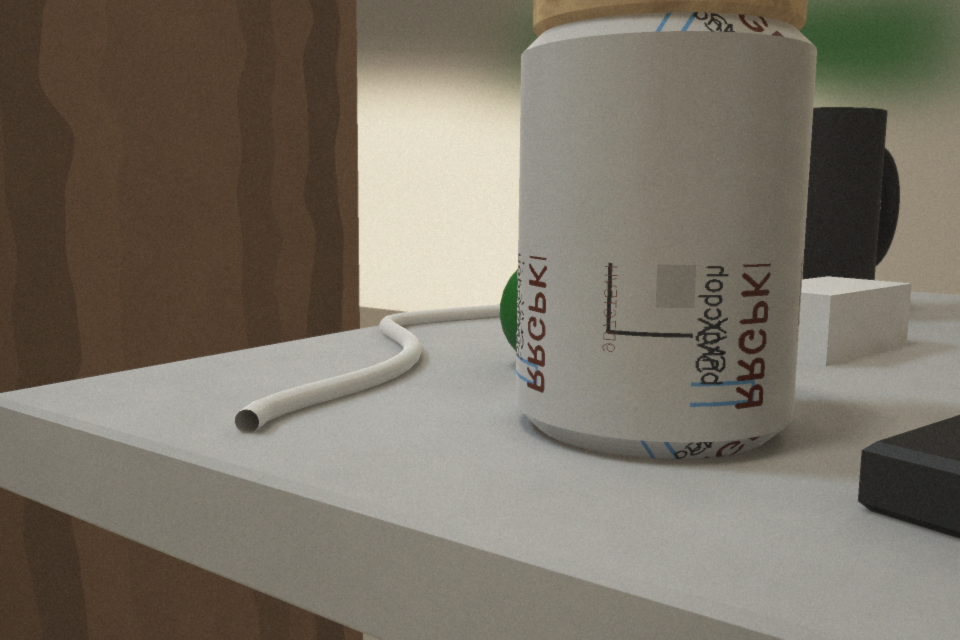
**How far apart are point 336,226 and the block at 851,319 in real space, point to point (centimeters)? Roughly is fine. Just the number.**
60

**the jar at 662,222 or the block at 851,319 nearer to camera**
jar

**What is the true 3D distance from point 513,285 to the jar at 662,222 (centimeters)? Roughly is fine. Just the number.**
11

